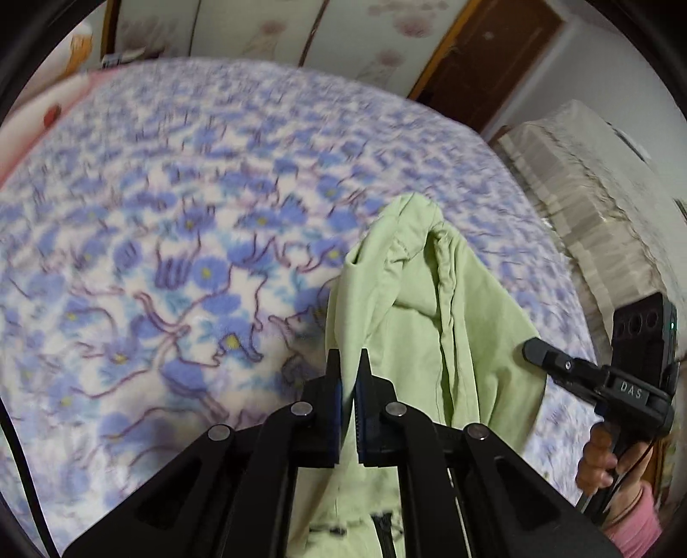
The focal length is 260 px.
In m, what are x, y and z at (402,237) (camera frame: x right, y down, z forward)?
(0.040, -0.036, 0.172)

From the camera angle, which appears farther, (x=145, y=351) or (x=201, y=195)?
(x=201, y=195)

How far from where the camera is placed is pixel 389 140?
0.53 m

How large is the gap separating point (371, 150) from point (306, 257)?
312mm

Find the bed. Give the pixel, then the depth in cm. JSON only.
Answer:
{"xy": [171, 215], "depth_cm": 26.4}

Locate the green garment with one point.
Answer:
(412, 309)

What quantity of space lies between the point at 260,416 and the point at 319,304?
0.426 ft

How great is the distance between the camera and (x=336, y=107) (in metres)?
0.56

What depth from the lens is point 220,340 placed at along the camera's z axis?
0.23m

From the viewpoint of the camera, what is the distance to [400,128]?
598 mm

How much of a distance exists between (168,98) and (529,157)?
1703 millimetres

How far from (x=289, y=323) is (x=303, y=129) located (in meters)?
0.39

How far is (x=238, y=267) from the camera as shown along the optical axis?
0.27m

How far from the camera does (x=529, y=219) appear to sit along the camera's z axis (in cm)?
58.9

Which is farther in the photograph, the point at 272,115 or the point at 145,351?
the point at 272,115

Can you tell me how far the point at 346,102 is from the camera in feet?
1.94

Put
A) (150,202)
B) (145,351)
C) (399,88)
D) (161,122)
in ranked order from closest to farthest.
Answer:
(145,351) < (150,202) < (161,122) < (399,88)

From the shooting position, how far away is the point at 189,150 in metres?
0.32

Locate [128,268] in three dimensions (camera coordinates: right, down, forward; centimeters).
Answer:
(-23.4, -2.5, 21.8)
